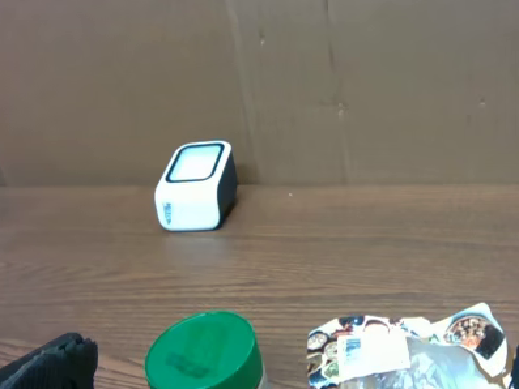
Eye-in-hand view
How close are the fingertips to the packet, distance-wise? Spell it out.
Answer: Two hundred five millimetres.
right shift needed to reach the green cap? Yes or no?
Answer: No.
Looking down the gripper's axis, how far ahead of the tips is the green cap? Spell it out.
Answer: One hundred six millimetres.
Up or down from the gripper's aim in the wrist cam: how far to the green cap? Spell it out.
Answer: Down one hundred twelve millimetres.
